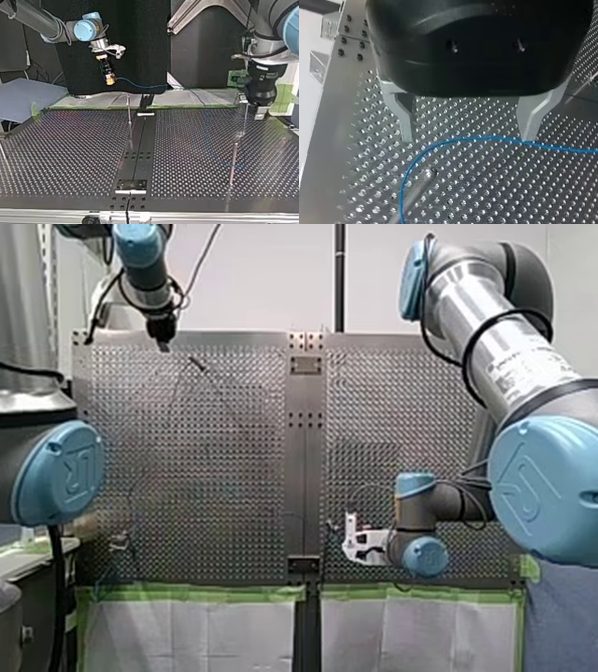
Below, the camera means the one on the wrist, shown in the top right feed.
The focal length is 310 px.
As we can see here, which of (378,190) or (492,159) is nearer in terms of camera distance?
(378,190)

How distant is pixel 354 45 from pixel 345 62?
0.045 metres

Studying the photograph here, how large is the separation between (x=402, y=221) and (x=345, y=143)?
0.506 ft

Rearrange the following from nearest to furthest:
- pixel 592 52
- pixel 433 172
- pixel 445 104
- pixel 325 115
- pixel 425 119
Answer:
pixel 433 172 < pixel 325 115 < pixel 425 119 < pixel 445 104 < pixel 592 52

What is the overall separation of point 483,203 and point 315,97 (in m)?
0.292

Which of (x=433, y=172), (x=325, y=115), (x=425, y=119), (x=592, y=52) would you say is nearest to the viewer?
(x=433, y=172)

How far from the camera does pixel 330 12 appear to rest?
60.6 centimetres

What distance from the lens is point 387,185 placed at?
40.2cm

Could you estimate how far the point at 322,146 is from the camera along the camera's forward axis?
401mm

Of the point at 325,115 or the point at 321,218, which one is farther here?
the point at 325,115

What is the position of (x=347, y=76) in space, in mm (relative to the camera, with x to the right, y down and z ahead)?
(-158, -55, 482)

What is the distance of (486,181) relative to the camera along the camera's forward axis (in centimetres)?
46.8

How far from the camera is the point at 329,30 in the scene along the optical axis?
0.568m

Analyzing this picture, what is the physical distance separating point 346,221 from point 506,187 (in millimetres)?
241

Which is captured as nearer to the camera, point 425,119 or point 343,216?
point 343,216

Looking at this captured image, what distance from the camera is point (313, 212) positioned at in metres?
0.350

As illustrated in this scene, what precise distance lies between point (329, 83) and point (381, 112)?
3.47 inches

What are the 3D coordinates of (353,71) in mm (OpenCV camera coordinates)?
(-152, -65, 492)

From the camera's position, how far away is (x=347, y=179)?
0.387 meters

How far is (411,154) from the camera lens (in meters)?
0.443

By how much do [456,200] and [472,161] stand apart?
7.5 centimetres

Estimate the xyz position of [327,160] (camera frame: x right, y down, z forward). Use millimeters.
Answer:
(-156, 62, 392)

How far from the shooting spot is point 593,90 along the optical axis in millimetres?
736
